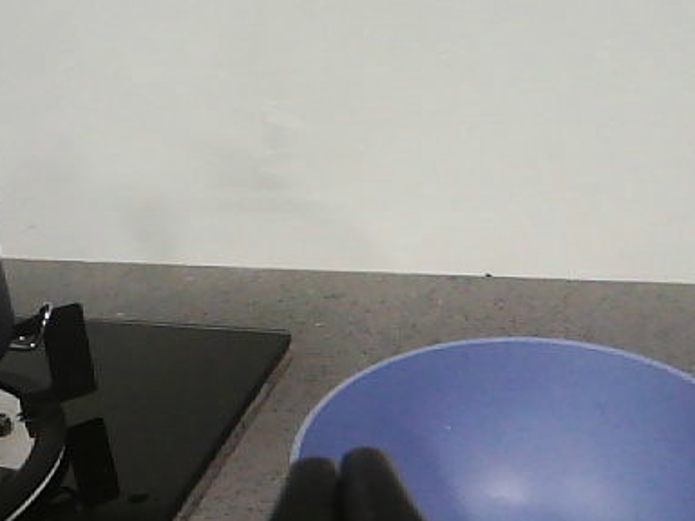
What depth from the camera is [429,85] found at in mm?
537

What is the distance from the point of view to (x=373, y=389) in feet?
1.11

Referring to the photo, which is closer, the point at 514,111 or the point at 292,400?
the point at 292,400

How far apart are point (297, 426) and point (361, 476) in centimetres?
33.8

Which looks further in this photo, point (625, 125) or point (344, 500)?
point (625, 125)

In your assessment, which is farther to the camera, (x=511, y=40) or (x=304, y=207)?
(x=304, y=207)

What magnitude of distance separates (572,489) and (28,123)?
0.45 meters

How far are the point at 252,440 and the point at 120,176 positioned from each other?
0.26 metres

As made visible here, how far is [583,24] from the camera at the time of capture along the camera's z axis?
1.647ft

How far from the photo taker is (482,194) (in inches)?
21.93

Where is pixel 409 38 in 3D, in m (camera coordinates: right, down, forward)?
(0.037, -0.131, 0.528)

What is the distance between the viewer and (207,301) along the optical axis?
1.881 ft

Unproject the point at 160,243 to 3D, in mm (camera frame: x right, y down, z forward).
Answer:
(-133, -12, 630)

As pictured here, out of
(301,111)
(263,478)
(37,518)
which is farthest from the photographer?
(301,111)

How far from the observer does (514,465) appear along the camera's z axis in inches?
13.91

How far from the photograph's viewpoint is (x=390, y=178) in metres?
0.57

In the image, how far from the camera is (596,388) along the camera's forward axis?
334mm

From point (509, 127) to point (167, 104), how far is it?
222 mm

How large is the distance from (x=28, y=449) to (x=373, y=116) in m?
0.28

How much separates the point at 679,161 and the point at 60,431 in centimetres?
37.1

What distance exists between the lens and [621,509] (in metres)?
0.33

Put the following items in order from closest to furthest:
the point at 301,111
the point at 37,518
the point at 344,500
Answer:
the point at 344,500 < the point at 37,518 < the point at 301,111

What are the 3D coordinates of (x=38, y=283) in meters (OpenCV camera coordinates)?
(-0.215, 0.016, 0.619)
